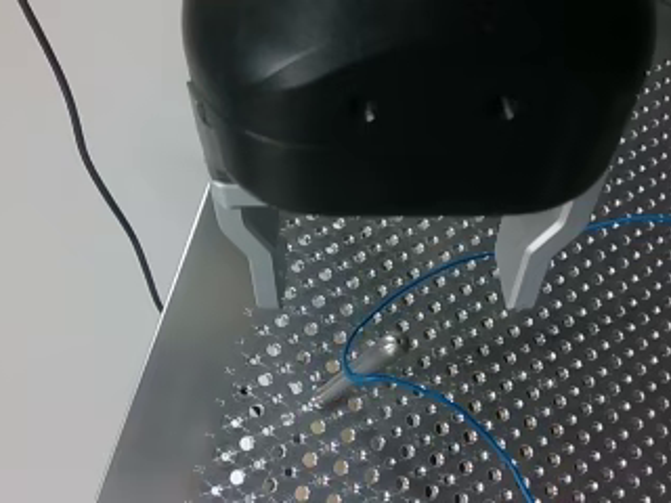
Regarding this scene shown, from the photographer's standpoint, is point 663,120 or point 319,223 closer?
point 319,223

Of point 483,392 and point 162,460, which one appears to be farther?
point 483,392

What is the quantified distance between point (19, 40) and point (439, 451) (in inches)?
15.92

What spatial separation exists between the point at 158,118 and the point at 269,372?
0.655 ft

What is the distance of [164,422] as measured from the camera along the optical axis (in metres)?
0.378

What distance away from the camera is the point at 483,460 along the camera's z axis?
0.412 metres

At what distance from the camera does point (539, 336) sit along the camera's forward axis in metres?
0.452

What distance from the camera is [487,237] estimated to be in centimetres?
47.0

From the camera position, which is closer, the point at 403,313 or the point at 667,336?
the point at 403,313

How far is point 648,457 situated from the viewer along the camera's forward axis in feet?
1.428

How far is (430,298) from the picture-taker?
0.443 meters

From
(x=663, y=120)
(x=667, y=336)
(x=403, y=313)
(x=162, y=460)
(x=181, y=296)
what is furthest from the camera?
(x=663, y=120)

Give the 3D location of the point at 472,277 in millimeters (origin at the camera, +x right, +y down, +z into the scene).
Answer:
(99, 19, 456)

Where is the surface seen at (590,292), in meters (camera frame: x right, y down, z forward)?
(0.190, 0.030, 0.472)

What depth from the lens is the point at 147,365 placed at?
0.388 metres

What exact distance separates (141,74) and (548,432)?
15.06 inches

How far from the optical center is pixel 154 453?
37.1 centimetres

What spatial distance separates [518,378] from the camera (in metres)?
0.440

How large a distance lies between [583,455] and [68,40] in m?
0.464

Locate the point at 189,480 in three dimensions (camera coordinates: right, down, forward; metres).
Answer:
(-0.085, 0.134, 0.370)

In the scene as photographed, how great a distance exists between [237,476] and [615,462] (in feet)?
0.841

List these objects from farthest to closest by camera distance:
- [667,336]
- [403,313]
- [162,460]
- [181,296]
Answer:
1. [667,336]
2. [403,313]
3. [181,296]
4. [162,460]

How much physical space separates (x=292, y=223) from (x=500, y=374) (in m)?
0.177
